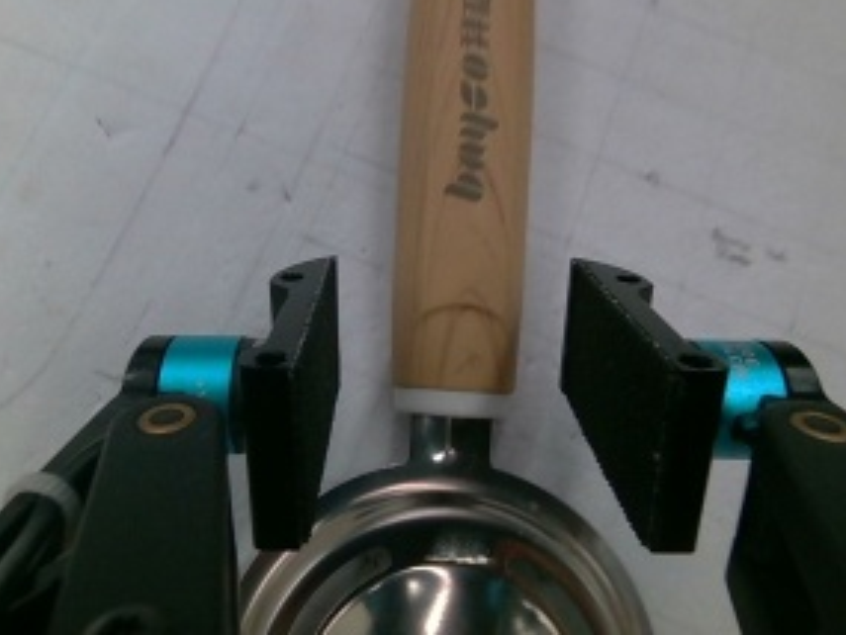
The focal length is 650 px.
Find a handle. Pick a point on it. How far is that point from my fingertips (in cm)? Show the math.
Where the fingertips would meet: pixel (447, 321), depth: about 11.4 cm
Handle: pixel (464, 206), depth: about 10.6 cm
Ahead = object depth - fingertip depth = 10.6 - 11.4 = -0.8 cm
Right of the fingertips: about 0.2 cm
Down from the fingertips: about -1.9 cm
Straight-line distance = sqrt(ahead^2 + right^2 + down^2) = sqrt((-0.8)^2 + 0.2^2 + (-1.9)^2) = 2.1 cm
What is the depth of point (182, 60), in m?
0.131
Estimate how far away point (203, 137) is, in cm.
12.8
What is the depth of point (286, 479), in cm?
7.3
